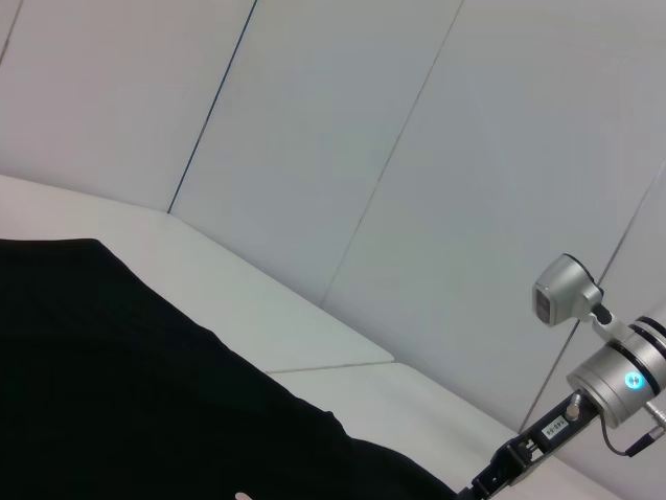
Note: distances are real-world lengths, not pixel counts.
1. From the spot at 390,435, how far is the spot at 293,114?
Approximately 65.5cm.
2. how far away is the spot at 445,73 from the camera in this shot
Maybe 103.6cm.
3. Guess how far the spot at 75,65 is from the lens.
Estimated at 101.8cm.
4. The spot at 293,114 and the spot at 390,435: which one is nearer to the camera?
the spot at 390,435
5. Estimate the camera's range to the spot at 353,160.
Depth: 110.5cm.
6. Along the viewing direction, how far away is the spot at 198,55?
Somewhere near 116.6cm.
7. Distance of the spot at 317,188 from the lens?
Estimated at 113.5cm.
